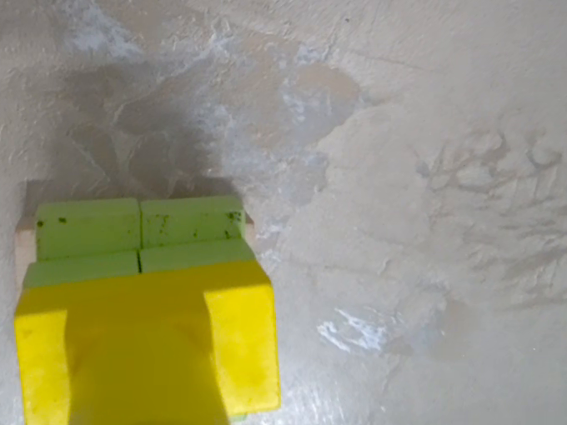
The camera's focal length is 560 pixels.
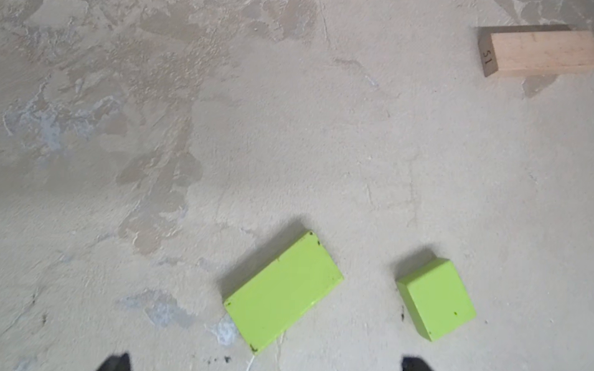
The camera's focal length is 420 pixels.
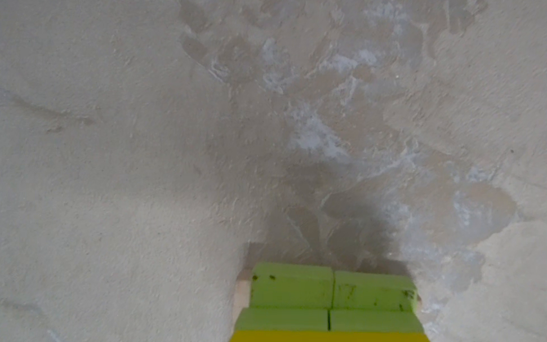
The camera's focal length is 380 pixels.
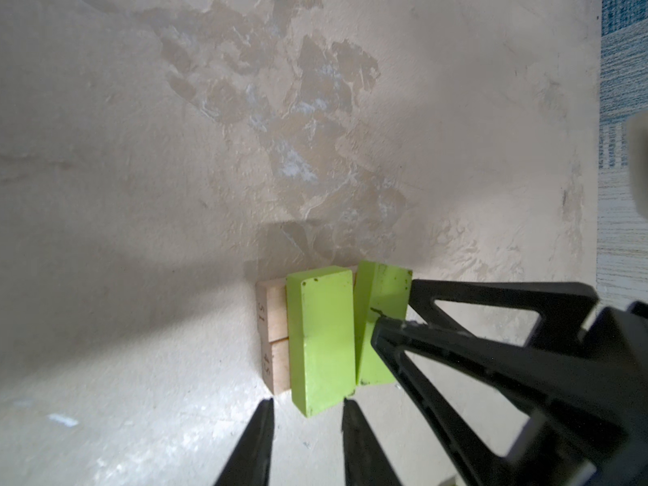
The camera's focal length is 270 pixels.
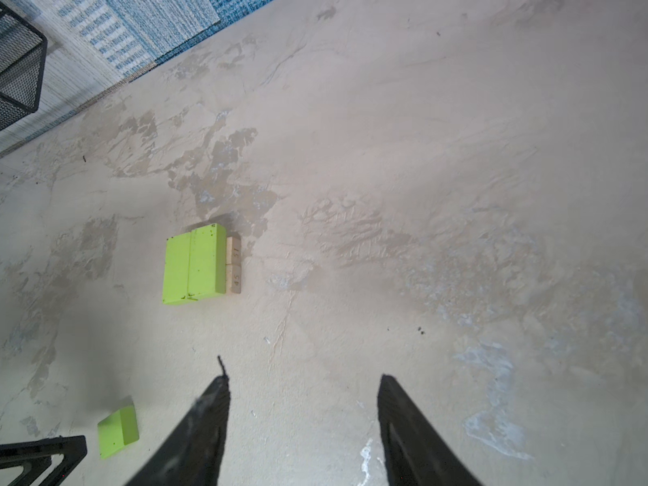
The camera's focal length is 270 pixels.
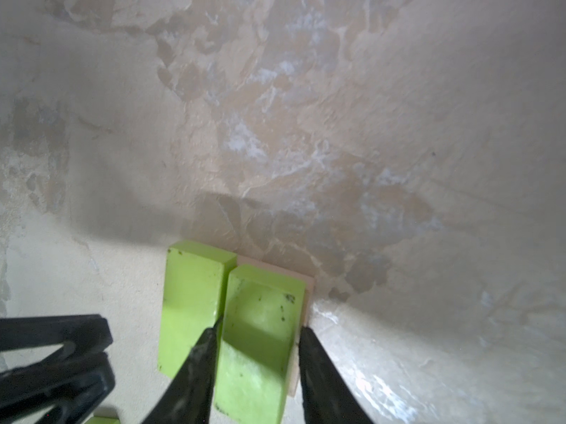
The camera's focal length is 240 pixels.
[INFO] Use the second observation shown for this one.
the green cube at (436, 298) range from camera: 250 millimeters
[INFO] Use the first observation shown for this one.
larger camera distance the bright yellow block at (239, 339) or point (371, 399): Point (371, 399)
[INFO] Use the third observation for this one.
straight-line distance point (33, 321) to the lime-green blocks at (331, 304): 133 millimeters
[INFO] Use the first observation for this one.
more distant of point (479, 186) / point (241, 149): Point (479, 186)
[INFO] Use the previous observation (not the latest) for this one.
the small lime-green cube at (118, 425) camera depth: 238 millimeters
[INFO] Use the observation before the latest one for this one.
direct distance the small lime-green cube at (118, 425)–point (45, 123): 555 millimeters
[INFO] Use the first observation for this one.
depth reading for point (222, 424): 95 millimeters
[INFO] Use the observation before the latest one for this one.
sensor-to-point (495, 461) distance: 170 millimeters
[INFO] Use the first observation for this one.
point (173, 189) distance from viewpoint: 187 millimeters
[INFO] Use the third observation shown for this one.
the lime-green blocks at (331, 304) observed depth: 130 millimeters
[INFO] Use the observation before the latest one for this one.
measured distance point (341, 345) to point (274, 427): 79 millimeters
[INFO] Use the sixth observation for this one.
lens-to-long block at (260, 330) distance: 95 millimeters
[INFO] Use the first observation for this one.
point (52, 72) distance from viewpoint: 166 millimeters
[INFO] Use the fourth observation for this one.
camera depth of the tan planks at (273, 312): 129 millimeters
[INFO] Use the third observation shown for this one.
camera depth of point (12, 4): 175 millimeters
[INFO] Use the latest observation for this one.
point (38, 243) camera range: 176 millimeters
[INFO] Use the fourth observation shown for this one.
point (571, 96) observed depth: 367 millimeters
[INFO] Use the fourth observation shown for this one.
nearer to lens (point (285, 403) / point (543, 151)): Point (285, 403)
